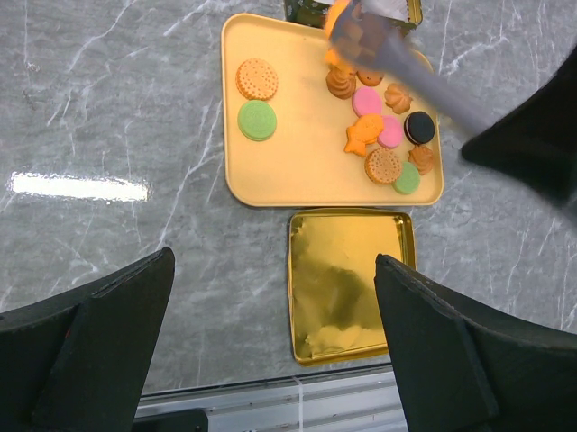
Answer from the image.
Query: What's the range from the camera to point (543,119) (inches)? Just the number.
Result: 7.4
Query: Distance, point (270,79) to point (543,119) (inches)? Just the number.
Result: 11.2
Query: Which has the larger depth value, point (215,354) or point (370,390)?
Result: point (370,390)
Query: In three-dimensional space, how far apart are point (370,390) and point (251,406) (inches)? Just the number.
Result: 6.0
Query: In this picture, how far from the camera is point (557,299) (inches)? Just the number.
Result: 23.2
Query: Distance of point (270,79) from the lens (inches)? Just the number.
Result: 15.7
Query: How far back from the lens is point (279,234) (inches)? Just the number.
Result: 15.8
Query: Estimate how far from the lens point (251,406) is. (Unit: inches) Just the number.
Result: 14.6
